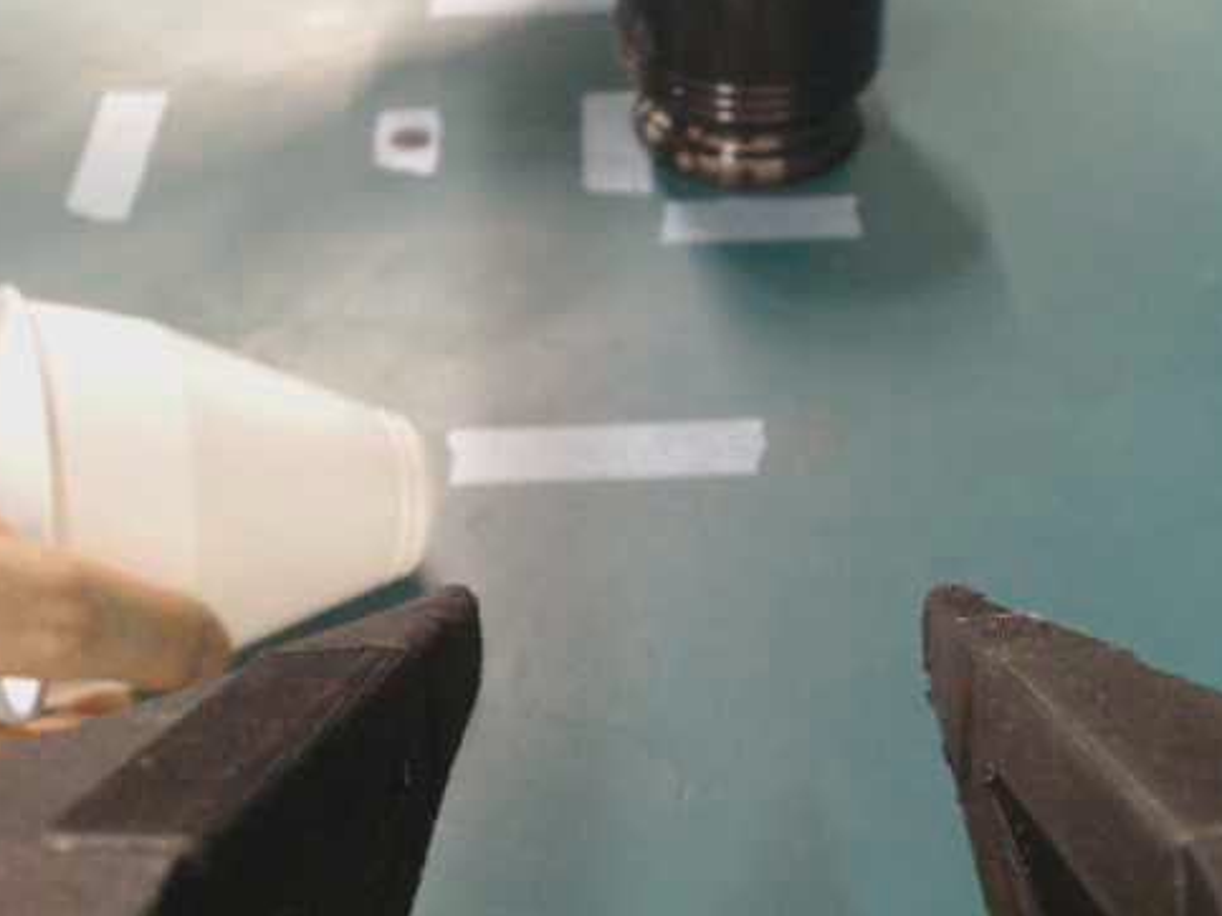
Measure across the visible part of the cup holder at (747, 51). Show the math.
Actual size ≈ 6.6 cm
Opposite edges: (628, 68), (876, 68)
Size in the image = 876 − 628 = 248 px
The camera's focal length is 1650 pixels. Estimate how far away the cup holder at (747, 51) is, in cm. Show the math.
Distance = focal length × actual size / size in the image = 1650 × 6.6 / 248 = 43.9 cm
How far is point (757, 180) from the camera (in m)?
0.436
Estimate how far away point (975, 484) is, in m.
0.364
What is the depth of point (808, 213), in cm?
43.4
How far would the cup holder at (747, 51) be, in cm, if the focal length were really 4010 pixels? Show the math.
Distance = focal length × actual size / size in the image = 4010 × 6.6 / 248 = 106.7 cm
